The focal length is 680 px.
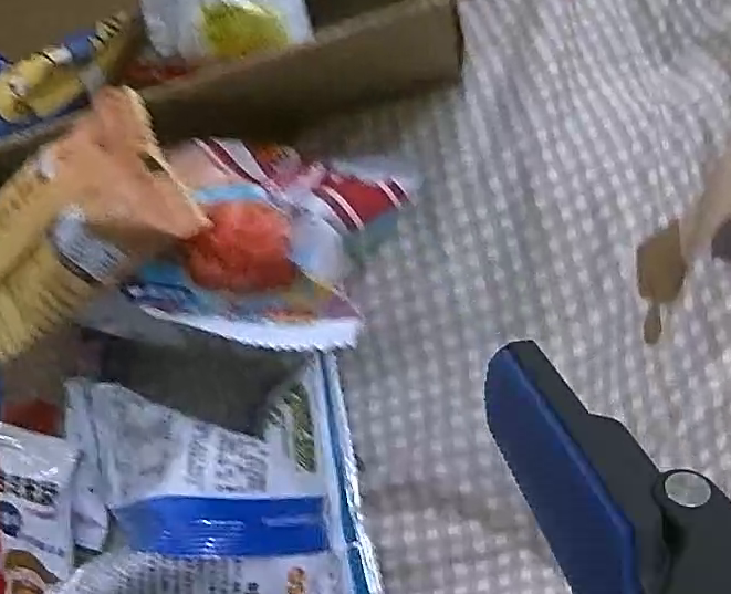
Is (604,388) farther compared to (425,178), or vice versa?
(425,178)

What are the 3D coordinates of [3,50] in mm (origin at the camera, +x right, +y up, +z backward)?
(-189, 126, -305)

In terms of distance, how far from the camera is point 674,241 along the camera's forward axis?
0.702ft

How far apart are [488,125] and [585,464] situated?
0.178m

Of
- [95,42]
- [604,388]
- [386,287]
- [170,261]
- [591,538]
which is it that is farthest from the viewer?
[95,42]

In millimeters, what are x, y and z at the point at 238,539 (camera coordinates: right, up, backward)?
(-33, -70, -185)

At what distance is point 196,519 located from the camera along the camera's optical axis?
183 millimetres

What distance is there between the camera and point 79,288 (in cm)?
17.6

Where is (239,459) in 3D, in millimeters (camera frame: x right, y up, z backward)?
(-34, -47, -190)

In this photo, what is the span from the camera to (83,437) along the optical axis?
22.5 centimetres

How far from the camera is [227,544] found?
0.603ft

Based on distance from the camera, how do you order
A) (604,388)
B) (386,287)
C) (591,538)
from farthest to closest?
1. (386,287)
2. (604,388)
3. (591,538)

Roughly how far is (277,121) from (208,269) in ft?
0.302

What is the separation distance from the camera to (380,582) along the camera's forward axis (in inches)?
8.36

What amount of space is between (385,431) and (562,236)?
0.087 m

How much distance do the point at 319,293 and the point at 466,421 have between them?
7.6cm

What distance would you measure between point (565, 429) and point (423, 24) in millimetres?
137

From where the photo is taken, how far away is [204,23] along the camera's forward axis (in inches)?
9.71

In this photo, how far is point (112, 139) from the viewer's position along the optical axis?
175 millimetres

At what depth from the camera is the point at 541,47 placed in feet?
0.802

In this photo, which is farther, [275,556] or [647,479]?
[275,556]

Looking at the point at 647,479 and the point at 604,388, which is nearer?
the point at 647,479

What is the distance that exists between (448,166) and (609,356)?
0.089 m
